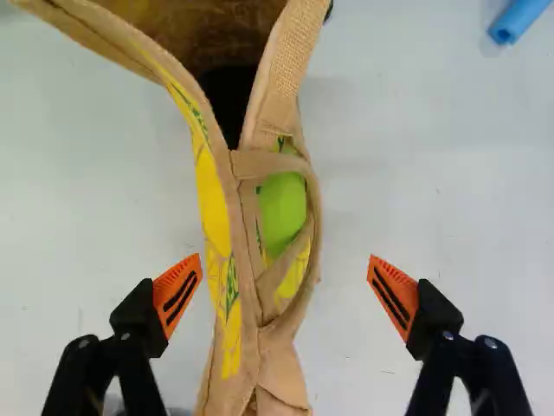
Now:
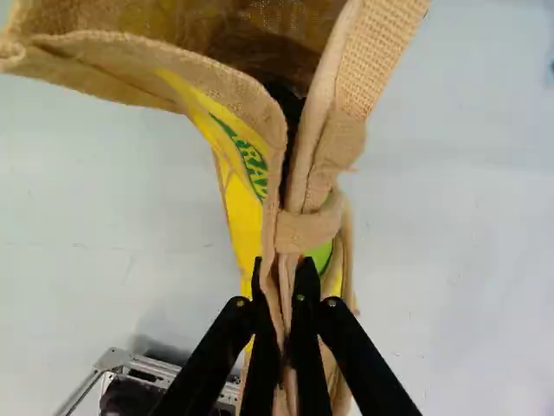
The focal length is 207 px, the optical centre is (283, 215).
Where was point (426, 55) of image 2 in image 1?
[345, 48]
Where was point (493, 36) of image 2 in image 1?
[415, 13]
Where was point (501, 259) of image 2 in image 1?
[483, 247]
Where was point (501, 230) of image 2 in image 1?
[475, 215]
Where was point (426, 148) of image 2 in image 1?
[368, 144]
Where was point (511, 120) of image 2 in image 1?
[455, 96]
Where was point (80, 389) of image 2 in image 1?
out of view
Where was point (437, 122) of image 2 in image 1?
[374, 115]
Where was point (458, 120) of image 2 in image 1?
[396, 108]
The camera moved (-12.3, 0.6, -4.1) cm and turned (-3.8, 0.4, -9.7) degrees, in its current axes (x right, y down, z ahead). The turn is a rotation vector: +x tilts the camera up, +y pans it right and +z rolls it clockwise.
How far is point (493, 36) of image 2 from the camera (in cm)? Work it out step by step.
Match in image 1: (415, 13)
Lens distortion: too large to triangulate
Depth by eye ~ 41.0 cm
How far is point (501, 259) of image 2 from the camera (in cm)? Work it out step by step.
Match in image 1: (483, 247)
Lens distortion: too large to triangulate
Depth by eye ~ 52.7 cm
